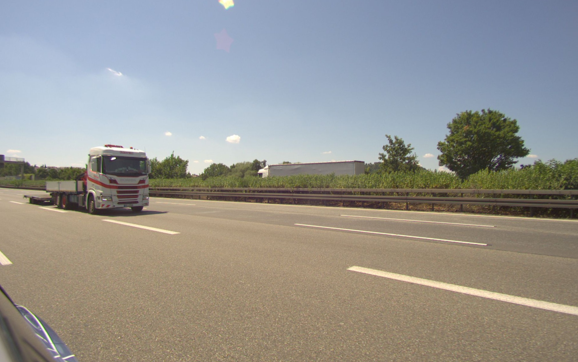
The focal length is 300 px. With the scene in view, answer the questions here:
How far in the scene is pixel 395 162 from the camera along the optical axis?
138ft

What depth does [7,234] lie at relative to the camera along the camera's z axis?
9.64 m

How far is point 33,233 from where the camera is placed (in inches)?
389

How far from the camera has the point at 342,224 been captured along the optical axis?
11.6 metres

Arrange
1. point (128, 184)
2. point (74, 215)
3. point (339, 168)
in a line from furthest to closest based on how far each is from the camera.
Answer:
point (339, 168)
point (128, 184)
point (74, 215)

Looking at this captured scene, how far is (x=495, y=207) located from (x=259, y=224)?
10988mm

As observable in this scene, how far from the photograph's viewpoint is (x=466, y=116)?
116 feet

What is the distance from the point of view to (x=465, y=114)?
122ft

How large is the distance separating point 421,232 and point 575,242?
3545 millimetres

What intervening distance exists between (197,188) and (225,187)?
275 inches

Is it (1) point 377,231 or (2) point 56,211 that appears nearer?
(1) point 377,231

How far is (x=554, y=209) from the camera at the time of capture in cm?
1281

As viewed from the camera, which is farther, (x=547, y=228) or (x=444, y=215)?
(x=444, y=215)

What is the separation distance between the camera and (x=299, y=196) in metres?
21.2

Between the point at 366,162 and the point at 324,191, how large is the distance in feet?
52.6

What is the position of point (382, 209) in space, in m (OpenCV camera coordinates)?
(5.48, 1.64, 17.86)

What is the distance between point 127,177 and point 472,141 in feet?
107

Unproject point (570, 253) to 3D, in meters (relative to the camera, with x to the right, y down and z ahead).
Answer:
(5.95, 1.49, 6.52)

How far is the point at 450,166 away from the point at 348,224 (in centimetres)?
3066

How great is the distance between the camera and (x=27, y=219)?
45.8 ft

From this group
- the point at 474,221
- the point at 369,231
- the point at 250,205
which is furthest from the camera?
the point at 250,205

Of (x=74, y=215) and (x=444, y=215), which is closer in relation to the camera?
(x=444, y=215)

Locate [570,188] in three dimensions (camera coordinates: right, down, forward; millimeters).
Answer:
(11714, 317, 12822)
